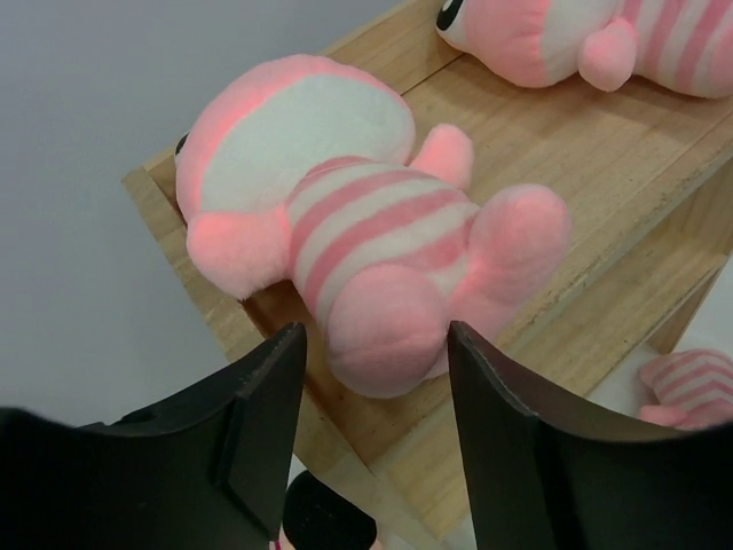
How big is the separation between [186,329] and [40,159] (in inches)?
9.97

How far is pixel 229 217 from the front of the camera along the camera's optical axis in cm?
16.6

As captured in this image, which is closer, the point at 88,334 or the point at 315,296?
the point at 315,296

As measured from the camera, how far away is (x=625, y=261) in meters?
0.44

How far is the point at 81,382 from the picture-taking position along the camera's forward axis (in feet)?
1.67

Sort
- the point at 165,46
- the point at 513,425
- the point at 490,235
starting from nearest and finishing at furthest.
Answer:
the point at 513,425 → the point at 490,235 → the point at 165,46

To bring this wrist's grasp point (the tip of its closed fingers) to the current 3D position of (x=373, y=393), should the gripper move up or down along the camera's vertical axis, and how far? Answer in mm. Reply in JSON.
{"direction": "down", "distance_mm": 19}

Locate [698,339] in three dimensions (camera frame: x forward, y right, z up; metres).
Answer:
(0.585, 0.431, -0.085)

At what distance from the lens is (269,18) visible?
40.4cm

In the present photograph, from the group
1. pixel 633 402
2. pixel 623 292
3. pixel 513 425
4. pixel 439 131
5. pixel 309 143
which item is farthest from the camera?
pixel 633 402

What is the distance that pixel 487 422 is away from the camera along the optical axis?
0.10m

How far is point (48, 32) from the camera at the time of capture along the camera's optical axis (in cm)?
32.0

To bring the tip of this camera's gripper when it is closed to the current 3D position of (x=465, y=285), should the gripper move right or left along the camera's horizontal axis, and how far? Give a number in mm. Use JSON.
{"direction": "right", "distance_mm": 31}

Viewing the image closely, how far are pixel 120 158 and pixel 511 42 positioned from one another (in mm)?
340

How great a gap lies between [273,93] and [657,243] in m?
0.42

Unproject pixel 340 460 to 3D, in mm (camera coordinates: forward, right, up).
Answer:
(159, -11, -66)

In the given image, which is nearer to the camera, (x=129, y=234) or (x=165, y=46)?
(x=165, y=46)

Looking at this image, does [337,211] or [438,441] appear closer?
[337,211]

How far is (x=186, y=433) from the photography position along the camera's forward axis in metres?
0.06

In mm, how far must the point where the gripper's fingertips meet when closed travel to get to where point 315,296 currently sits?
24

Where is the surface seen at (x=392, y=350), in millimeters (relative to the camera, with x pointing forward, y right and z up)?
(128, 6, -21)

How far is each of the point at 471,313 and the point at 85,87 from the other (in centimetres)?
36.6

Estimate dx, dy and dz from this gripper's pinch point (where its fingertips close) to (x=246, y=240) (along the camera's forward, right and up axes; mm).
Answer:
(13, -47, 32)

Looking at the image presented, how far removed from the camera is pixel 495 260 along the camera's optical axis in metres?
0.15

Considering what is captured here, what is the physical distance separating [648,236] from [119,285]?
0.55 m

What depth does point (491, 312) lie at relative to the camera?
0.16 m

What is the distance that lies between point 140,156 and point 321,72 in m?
0.29
